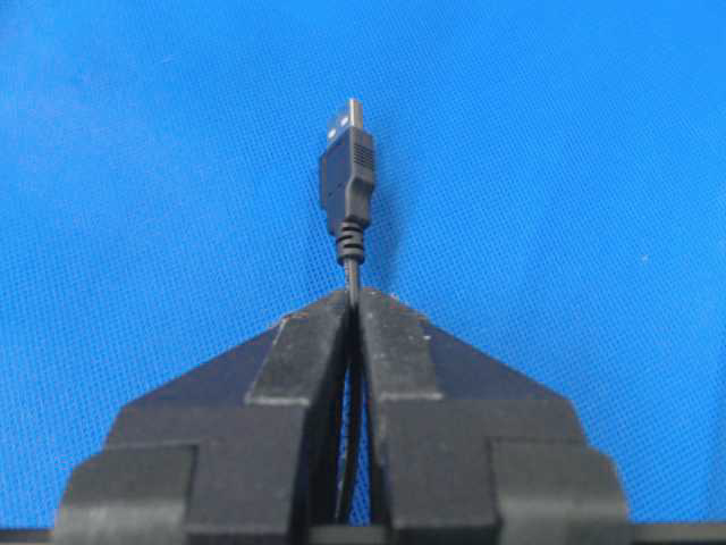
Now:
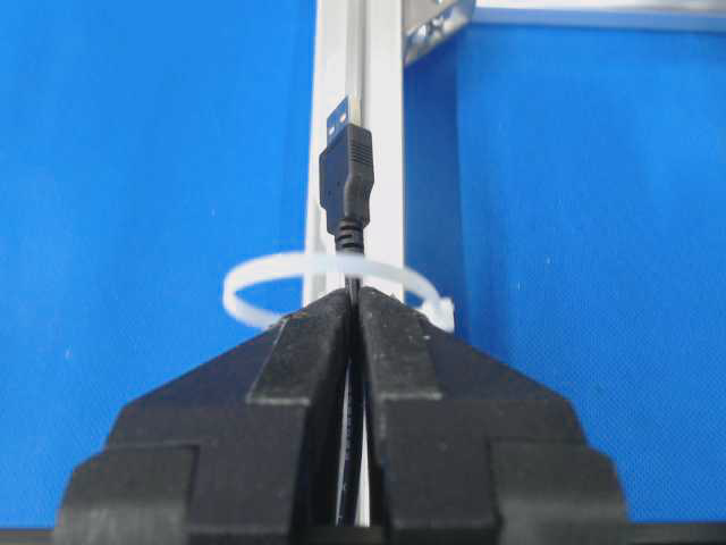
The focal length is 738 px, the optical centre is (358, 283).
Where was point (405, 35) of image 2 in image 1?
out of view
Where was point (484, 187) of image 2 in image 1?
out of view
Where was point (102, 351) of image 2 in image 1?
hidden
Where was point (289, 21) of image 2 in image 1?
out of view
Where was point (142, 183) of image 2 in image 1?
[553, 189]
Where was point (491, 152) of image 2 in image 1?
out of view
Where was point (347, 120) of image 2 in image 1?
moved
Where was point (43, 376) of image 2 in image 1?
hidden
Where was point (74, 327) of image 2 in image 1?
hidden
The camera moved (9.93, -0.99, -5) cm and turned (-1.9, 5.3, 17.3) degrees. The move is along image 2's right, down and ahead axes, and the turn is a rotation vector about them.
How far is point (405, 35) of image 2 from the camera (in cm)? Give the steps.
Match in image 1: out of view, so can't triangulate
Depth ≈ 25.3 cm
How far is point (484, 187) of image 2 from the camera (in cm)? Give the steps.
Match in image 1: out of view, so can't triangulate
Depth ≈ 25.8 cm
